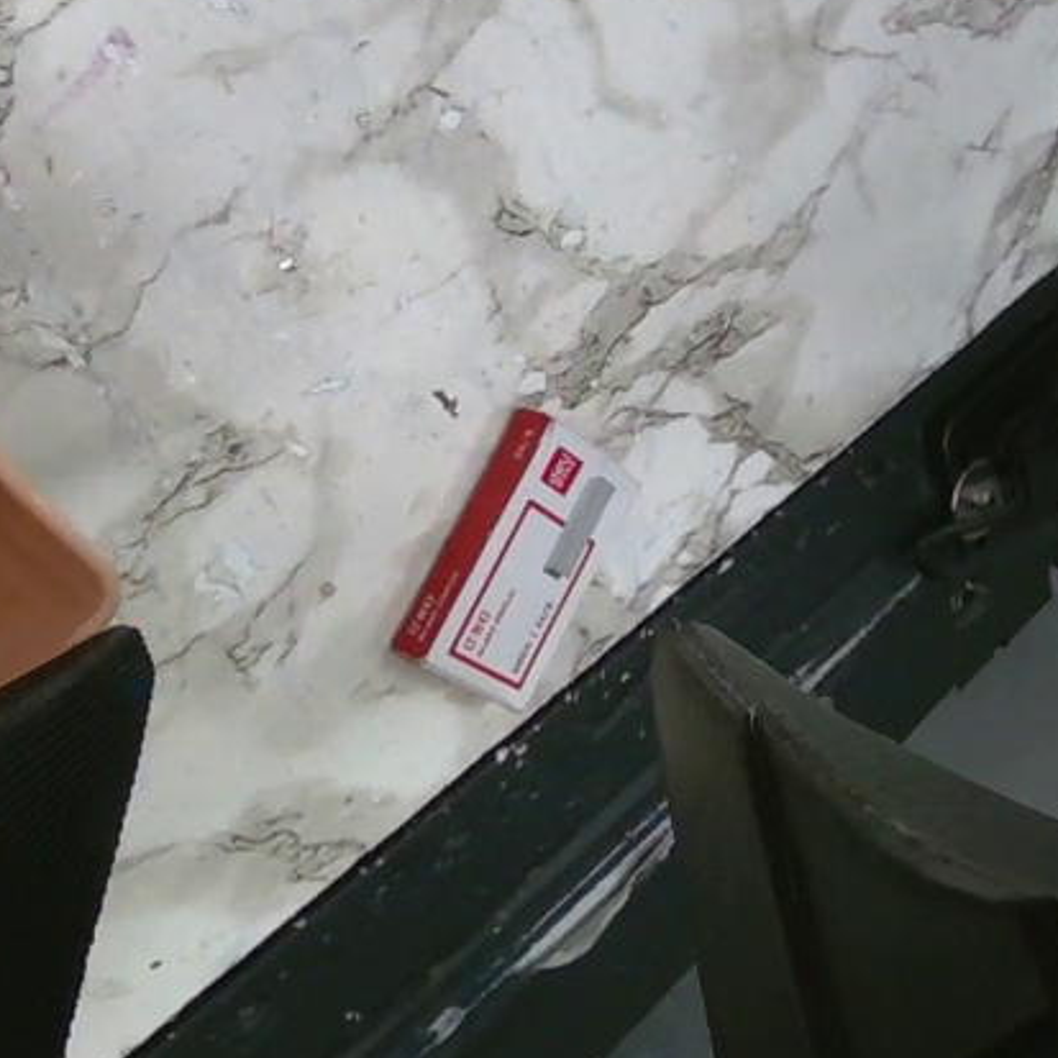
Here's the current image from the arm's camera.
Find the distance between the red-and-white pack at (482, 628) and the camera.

Its depth is about 27.2 cm.

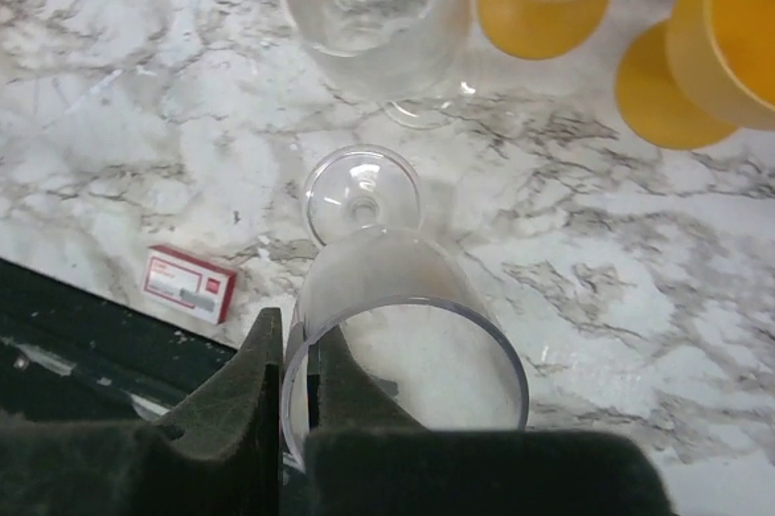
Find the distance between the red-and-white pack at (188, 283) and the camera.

Its depth is about 41.0 cm.

